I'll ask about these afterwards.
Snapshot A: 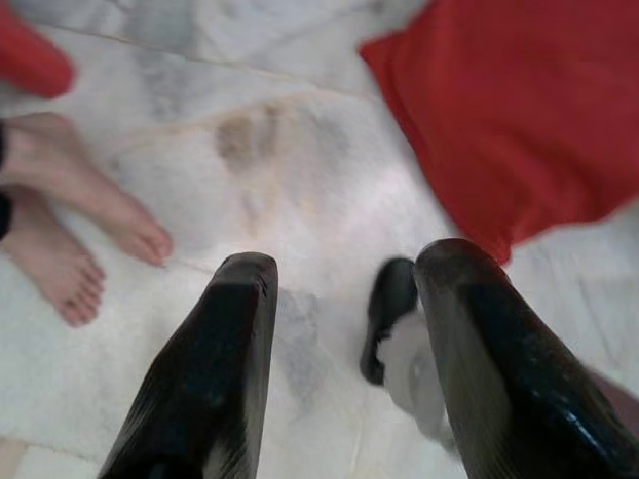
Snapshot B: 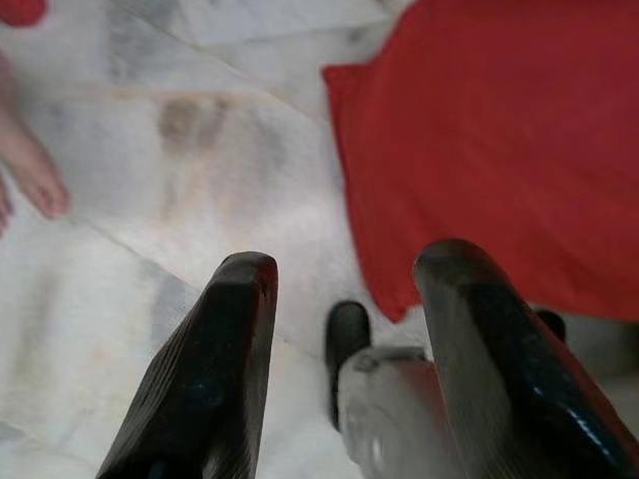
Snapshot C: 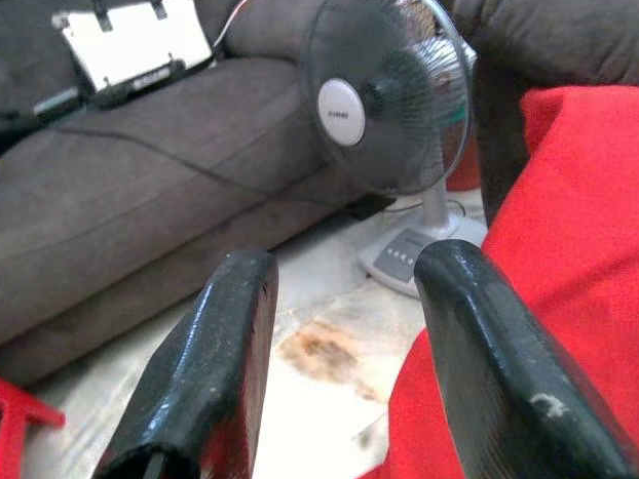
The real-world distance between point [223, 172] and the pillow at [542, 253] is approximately 58.4 centimeters.
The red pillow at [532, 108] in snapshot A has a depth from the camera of 44.4 centimeters.
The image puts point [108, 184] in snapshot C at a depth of 70.9 centimeters.
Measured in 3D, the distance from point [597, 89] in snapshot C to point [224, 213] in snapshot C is 63.9 centimeters.
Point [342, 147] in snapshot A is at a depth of 64.9 centimeters.
